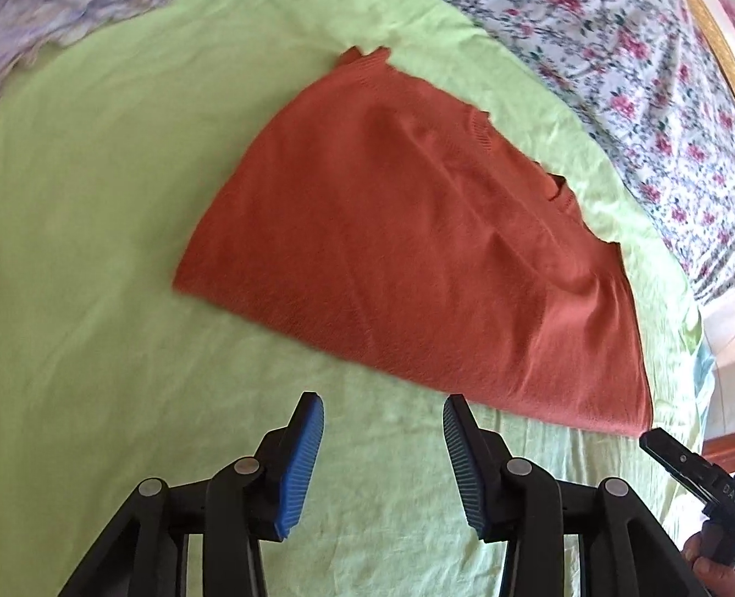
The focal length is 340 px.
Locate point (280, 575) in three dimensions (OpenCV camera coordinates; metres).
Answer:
(-0.043, 0.130, 0.117)

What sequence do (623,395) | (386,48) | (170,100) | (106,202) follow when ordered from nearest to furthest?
(106,202), (170,100), (386,48), (623,395)

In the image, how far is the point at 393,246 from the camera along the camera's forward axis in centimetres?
18.3

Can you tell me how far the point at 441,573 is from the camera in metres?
0.153

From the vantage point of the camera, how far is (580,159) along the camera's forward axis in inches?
15.68

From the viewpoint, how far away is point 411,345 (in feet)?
0.585

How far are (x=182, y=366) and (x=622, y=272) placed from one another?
511mm

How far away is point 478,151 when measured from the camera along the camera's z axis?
0.931ft

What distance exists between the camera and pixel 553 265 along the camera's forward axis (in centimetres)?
28.9

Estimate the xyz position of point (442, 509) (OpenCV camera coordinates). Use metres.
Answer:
(0.044, 0.126, 0.172)

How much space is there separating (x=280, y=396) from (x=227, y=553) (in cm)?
10.7

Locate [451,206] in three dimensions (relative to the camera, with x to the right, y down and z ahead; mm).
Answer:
(55, -61, 214)

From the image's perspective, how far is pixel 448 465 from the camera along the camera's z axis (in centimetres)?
18.6

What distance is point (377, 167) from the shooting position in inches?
7.80

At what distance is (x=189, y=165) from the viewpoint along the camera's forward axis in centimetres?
16.5

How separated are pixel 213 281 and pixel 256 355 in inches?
1.59

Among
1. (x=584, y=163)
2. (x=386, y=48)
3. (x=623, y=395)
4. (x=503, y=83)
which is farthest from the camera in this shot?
(x=584, y=163)

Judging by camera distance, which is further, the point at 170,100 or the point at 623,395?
the point at 623,395

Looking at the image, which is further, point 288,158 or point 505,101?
point 505,101

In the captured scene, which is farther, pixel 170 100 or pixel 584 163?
pixel 584 163

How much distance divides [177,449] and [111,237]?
0.348 feet

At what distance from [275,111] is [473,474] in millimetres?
239

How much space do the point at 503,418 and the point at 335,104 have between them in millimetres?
246
